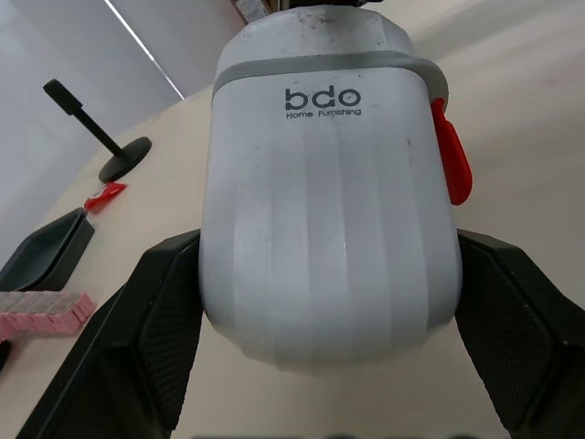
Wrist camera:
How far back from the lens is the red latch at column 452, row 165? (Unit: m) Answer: Looks like 0.106 m.
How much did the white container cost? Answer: Can't tell from the photo.
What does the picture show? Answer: A gripper's dark fingers are around a white bdo container with a red part on its side, above a pale table with a dark tray, a row of pink blocks, a small red item and a black stand in the background.
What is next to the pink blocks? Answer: A dark tray.
